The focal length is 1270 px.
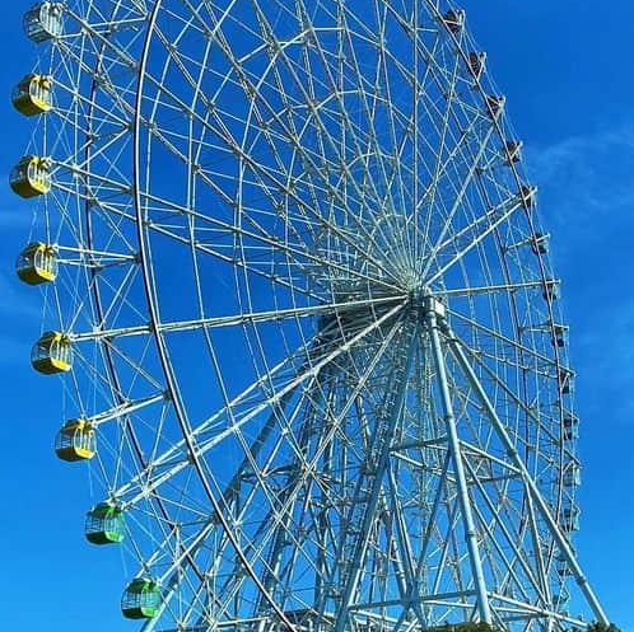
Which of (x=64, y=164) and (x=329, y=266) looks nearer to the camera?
(x=64, y=164)

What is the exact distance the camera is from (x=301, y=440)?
46.6 metres

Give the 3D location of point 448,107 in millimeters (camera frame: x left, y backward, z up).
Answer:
(-5726, -55192, 9008)

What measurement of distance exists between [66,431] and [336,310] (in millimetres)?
12169

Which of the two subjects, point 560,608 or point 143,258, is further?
point 560,608

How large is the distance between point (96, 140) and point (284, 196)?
24.8 ft

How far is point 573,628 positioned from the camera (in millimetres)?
48491

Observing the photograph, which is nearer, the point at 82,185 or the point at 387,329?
the point at 82,185

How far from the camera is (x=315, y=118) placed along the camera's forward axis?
48.0m

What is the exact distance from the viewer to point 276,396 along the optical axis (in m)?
44.1

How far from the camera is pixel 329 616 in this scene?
163ft

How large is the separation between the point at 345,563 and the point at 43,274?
56.9 feet

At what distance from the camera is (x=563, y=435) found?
5862 cm

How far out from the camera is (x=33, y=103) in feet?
129

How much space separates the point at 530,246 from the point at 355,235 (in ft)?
44.9

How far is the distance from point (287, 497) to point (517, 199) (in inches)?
814

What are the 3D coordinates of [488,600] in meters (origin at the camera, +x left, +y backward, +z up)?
(-6.35, -46.43, -10.63)

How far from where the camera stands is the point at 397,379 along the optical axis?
164 ft

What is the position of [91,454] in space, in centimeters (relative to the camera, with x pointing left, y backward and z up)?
(683, -3954, -426)

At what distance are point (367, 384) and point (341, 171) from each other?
8227 millimetres

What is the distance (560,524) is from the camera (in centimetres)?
5642
